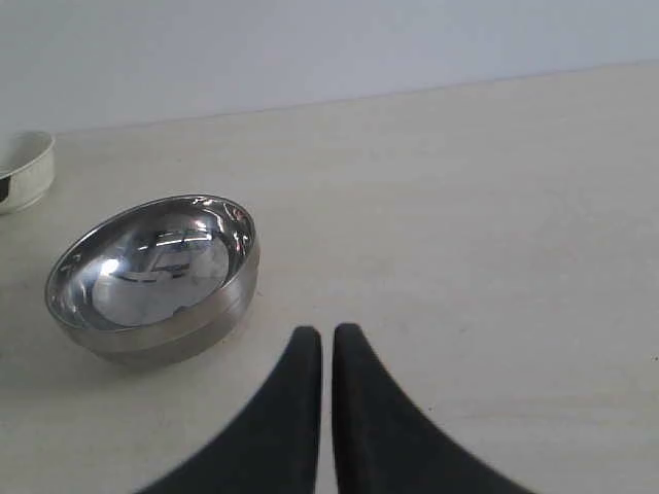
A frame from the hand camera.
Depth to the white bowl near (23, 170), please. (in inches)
Its depth is about 20.4 in.
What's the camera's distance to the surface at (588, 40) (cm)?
Looks like 61.2 cm.
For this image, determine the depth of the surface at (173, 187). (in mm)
Approximately 546 mm.
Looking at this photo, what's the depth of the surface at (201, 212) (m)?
The depth is 0.393 m.
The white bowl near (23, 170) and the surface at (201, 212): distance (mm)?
About 248 mm apart.
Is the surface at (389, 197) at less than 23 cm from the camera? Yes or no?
No.
